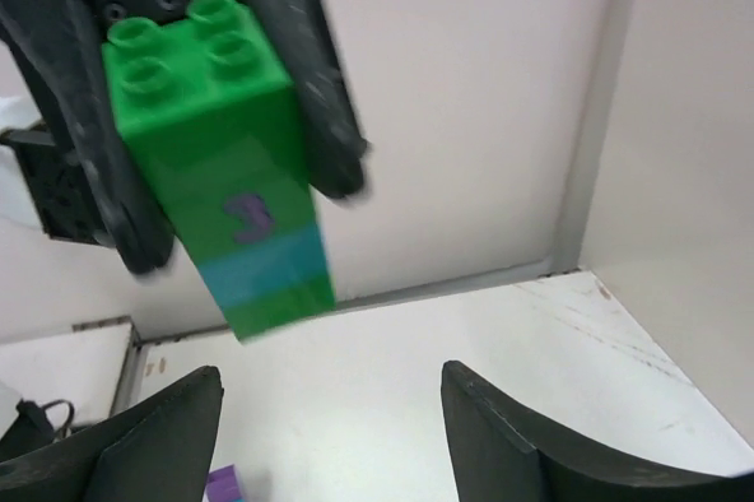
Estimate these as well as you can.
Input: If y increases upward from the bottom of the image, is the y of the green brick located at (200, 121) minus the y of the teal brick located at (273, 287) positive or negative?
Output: Positive.
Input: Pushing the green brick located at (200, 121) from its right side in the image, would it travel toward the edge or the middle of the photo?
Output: The edge.
